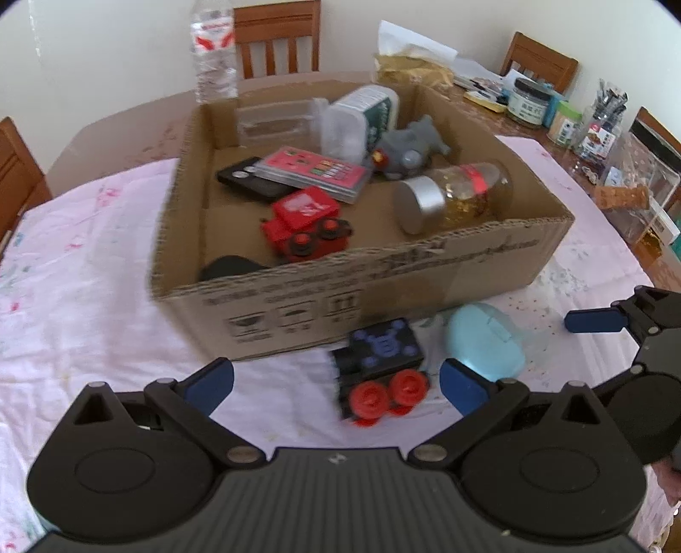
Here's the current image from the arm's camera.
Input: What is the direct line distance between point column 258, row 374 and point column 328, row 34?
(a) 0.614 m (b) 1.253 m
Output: (b) 1.253 m
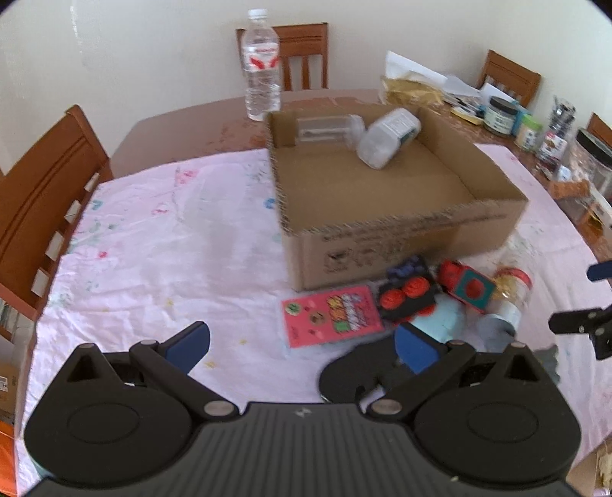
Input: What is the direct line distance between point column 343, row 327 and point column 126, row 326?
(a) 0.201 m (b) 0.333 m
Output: (a) 0.201 m
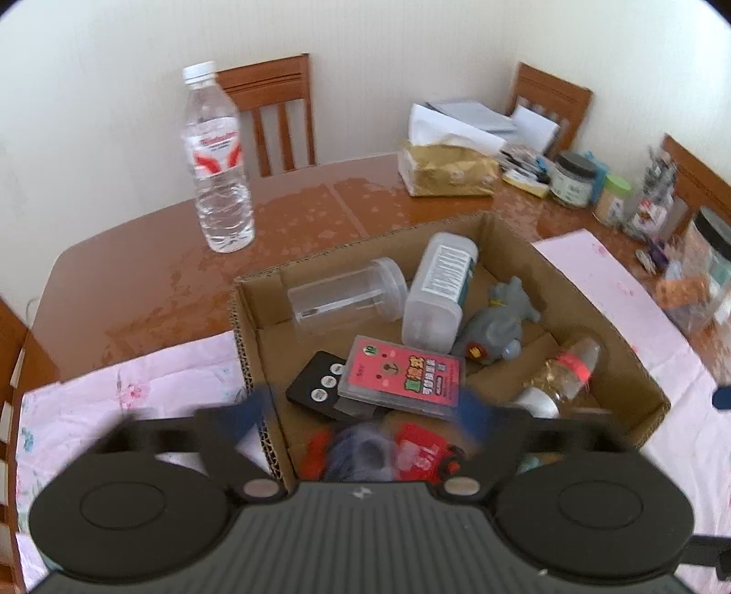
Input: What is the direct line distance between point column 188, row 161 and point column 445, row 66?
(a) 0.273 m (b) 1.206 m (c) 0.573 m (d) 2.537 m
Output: (b) 1.206 m
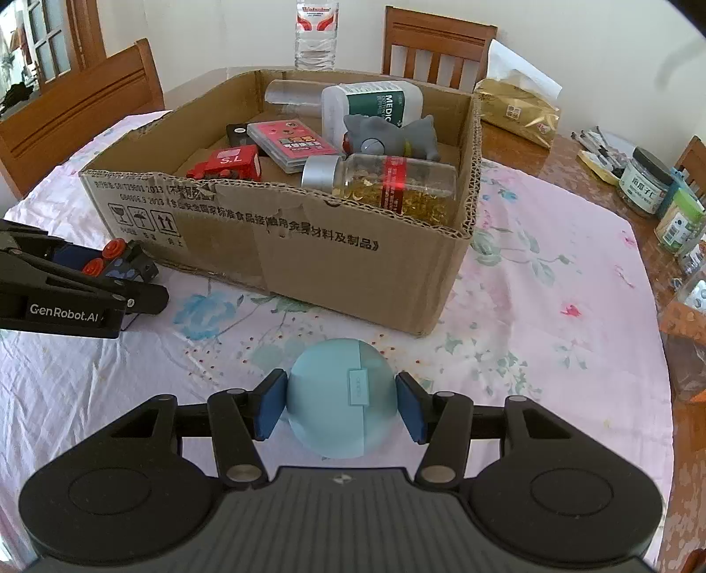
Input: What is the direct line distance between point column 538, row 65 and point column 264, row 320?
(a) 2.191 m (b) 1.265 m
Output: (b) 1.265 m
